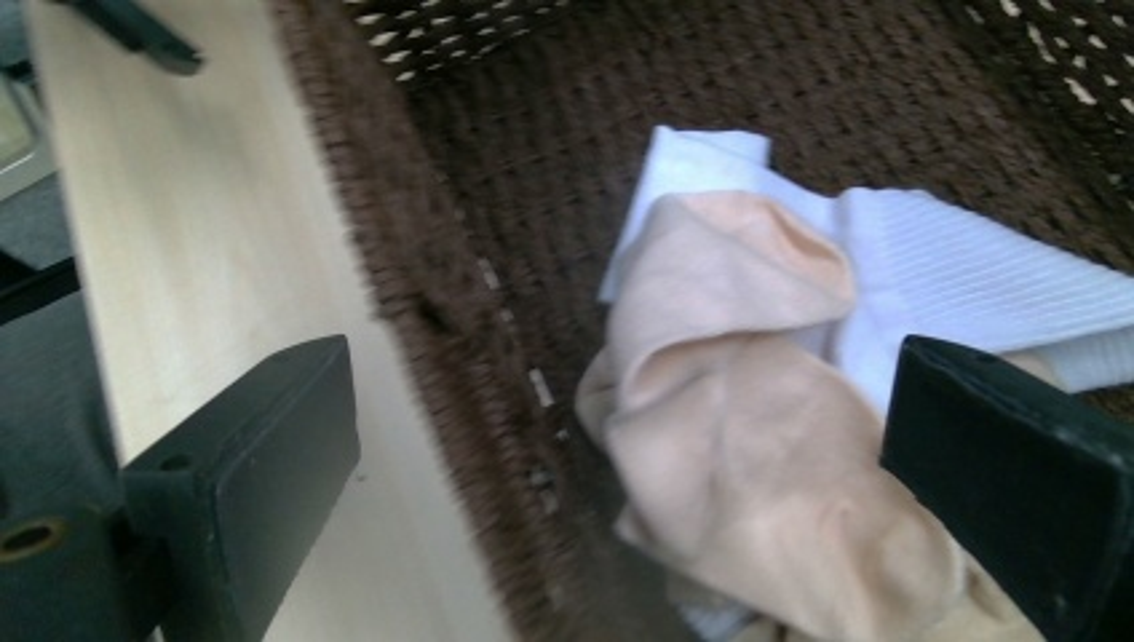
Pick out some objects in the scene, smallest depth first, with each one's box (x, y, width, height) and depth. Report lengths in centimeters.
beige cloth: [578, 193, 409, 449]; 17.8 cm
white ribbed sock: [599, 128, 535, 284]; 20.4 cm
brown woven basket: [273, 0, 861, 639]; 25.7 cm

